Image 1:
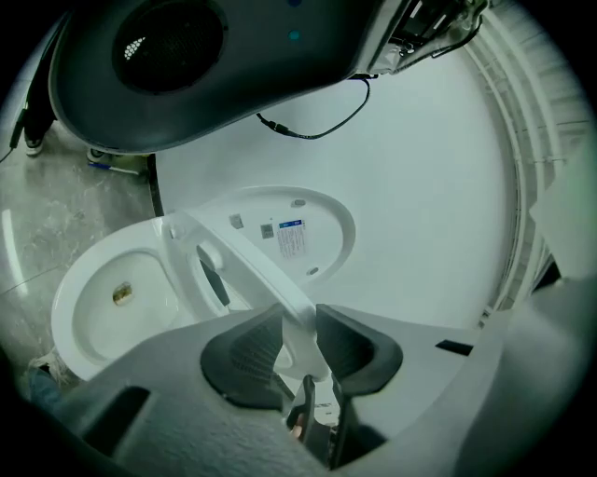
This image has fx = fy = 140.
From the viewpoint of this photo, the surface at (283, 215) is 47.1cm away.
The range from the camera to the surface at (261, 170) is 49.0cm.
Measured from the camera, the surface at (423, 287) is 60.3cm away.
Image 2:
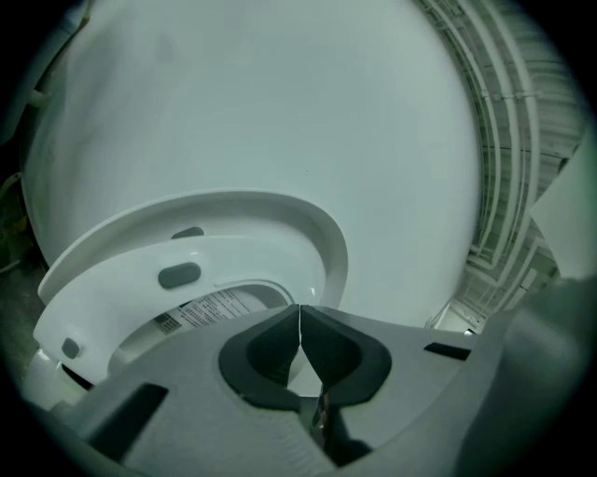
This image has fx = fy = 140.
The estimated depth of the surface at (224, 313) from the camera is 18.8cm.
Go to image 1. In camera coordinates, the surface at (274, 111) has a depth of 42.6cm.
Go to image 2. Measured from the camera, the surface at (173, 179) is 11.3cm away.
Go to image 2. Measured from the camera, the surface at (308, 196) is 19.8cm away.
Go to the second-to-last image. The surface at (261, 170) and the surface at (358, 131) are 40.1cm apart.
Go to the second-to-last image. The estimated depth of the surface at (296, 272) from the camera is 53.2cm.
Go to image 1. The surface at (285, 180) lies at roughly 49.3cm from the camera.
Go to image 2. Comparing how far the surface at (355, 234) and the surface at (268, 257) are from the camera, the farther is the surface at (355, 234).
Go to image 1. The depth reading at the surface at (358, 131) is 43.3cm.
